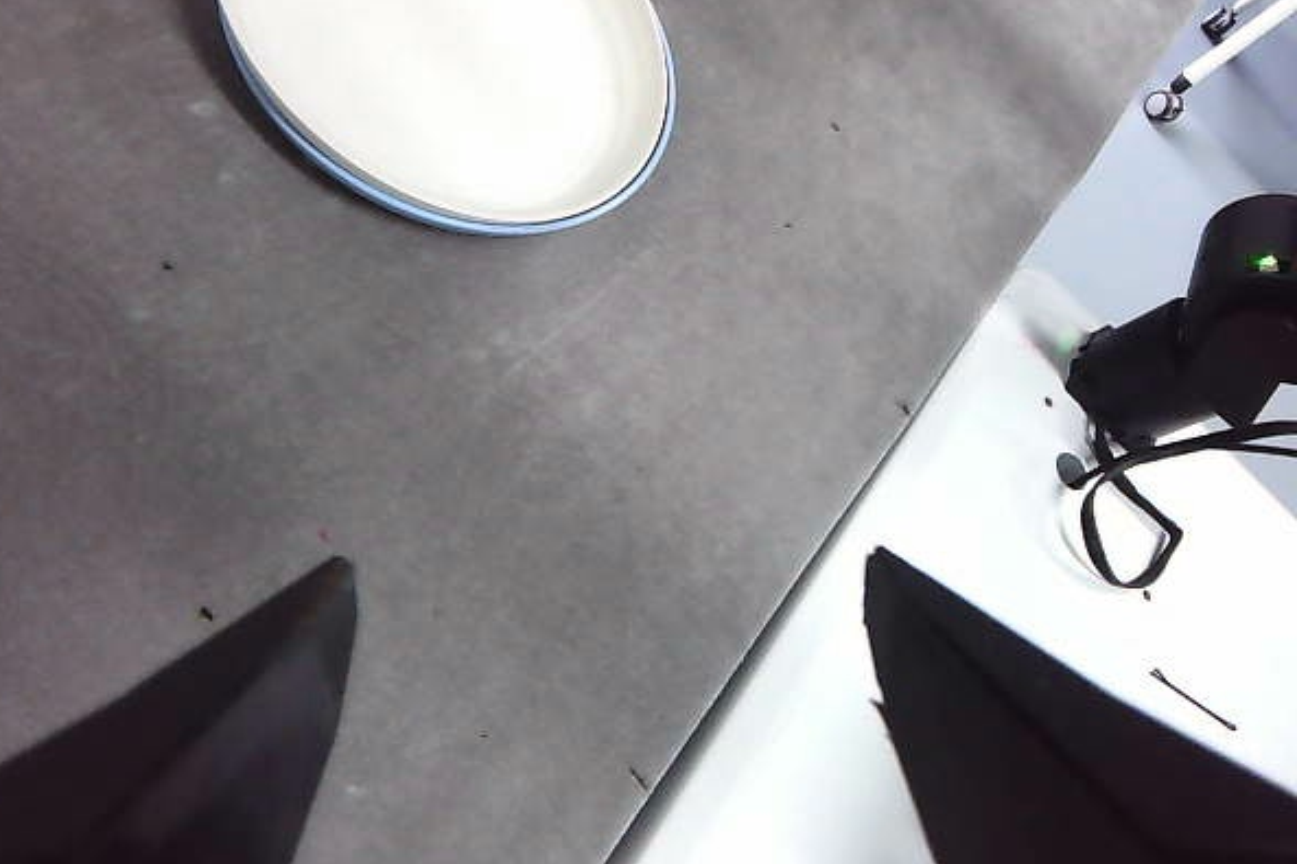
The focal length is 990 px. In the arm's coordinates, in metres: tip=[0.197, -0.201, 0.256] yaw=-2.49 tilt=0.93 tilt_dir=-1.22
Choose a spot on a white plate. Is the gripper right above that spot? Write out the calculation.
White plate: at (434, 14)
Spot straight below the gripper: (340, 779)
Gap right in the picture ≈ -0.004 m
Gap up in the picture ≈ 0.311 m
Picture right, in the arm's axes = (cos(yaw), sin(yaw)) = (cos(-2.49), sin(-2.49)) = (-0.795, -0.606)
Picture up, in the arm's axes = (-sin(yaw), cos(yaw)) = (0.606, -0.795)
Move = gap right × picture right + gap up × picture up = -0.004 × (-0.795, -0.606) + 0.311 × (0.606, -0.795) = (0.192, -0.245) m
Target = tip + move = (0.197, -0.201) + (0.192, -0.245) = (0.389, -0.446) m
Distance to move = √(0.192² + (-0.245)²) = 0.311 m
Lined up (within 0.02 m)? 0.311 ≥ 0.02, so no
